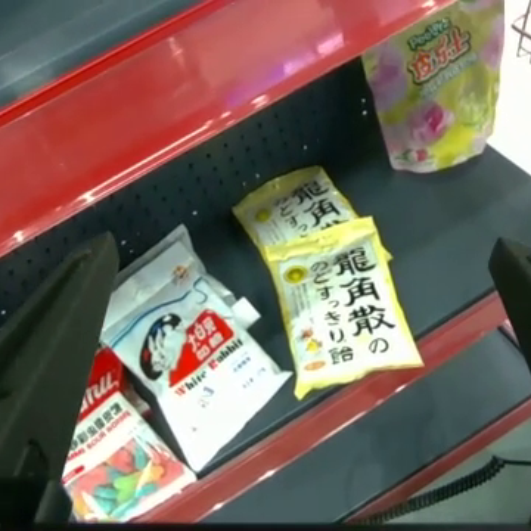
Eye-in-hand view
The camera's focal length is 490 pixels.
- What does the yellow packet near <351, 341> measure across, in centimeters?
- Maybe 12cm.
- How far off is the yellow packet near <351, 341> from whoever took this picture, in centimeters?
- Around 50cm.
